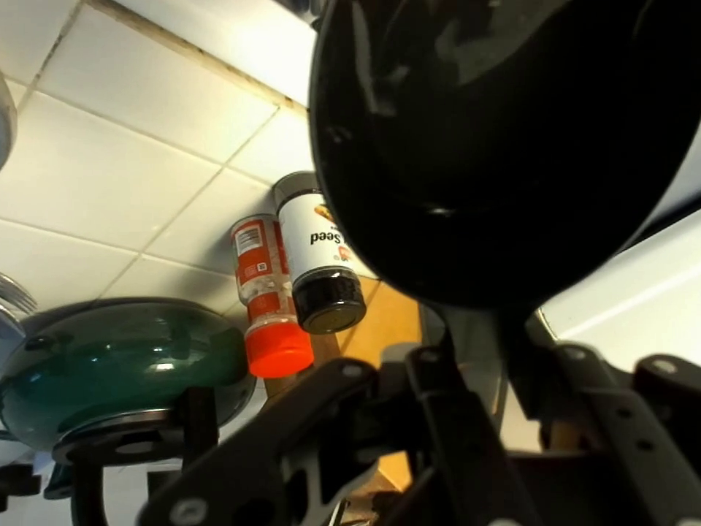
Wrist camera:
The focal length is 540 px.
the spot at (284, 42) range from camera - 29.8 cm
the spot at (250, 44) depth from viewpoint - 29.5 cm
the spot at (225, 28) camera depth - 28.3 cm
the spot at (225, 28) distance from the spot at (106, 439) - 31.7 cm
